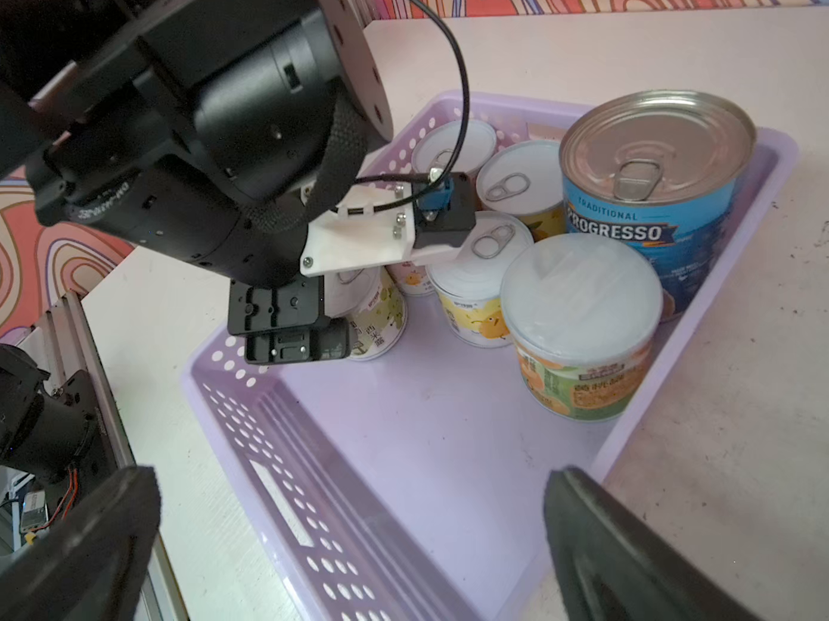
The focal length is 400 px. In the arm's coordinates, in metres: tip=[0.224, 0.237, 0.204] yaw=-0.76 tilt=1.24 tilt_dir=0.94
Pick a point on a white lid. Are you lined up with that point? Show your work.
White lid: at (581, 295)
Where the gripper would land, going straight down: (486, 593)
Gap right in the picture ≈ 0.087 m
Gap up in the picture ≈ 0.107 m
Picture right, in the arm's axes = (cos(yaw), sin(yaw)) = (cos(-0.76), sin(-0.76)) = (0.725, -0.689)
Picture up, in the arm's axes = (-sin(yaw), cos(yaw)) = (0.689, 0.725)
Move = gap right × picture right + gap up × picture up = 0.087 × (0.725, -0.689) + 0.107 × (0.689, 0.725) = (0.137, 0.018) m
Target = tip + move = (0.224, 0.237) + (0.137, 0.018) = (0.361, 0.255) m
Length of the move = √(0.137² + 0.018²) = 0.138 m
Lined up (within 0.02 m)? 0.138 ≥ 0.02, so no
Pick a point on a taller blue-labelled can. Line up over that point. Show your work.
Taller blue-labelled can: at (657, 150)
Where the gripper would land, going straight down: (486, 593)
Gap right in the picture ≈ 0.146 m
Gap up in the picture ≈ 0.167 m
Picture right, in the arm's axes = (cos(yaw), sin(yaw)) = (cos(-0.76), sin(-0.76)) = (0.725, -0.689)
Picture up, in the arm's axes = (-sin(yaw), cos(yaw)) = (0.689, 0.725)
Move = gap right × picture right + gap up × picture up = 0.146 × (0.725, -0.689) + 0.167 × (0.689, 0.725) = (0.221, 0.020) m
Target = tip + move = (0.224, 0.237) + (0.221, 0.020) = (0.445, 0.257) m
Length of the move = √(0.221² + 0.020²) = 0.222 m
Already lined up (within 0.02 m)? 0.222 ≥ 0.02, so no
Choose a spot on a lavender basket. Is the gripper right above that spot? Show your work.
Lavender basket: at (387, 461)
Where the gripper would land, going straight down: (486, 593)
Gap right in the picture ≈ -0.055 m
Gap up in the picture ≈ 0.073 m
Picture right, in the arm's axes = (cos(yaw), sin(yaw)) = (cos(-0.76), sin(-0.76)) = (0.725, -0.689)
Picture up, in the arm's axes = (-sin(yaw), cos(yaw)) = (0.689, 0.725)
Move = gap right × picture right + gap up × picture up = -0.055 × (0.725, -0.689) + 0.073 × (0.689, 0.725) = (0.010, 0.091) m
Target = tip + move = (0.224, 0.237) + (0.010, 0.091) = (0.234, 0.328) m
Length of the move = √(0.010² + 0.091²) = 0.092 m
Lined up (within 0.02 m)? 0.092 ≥ 0.02, so no
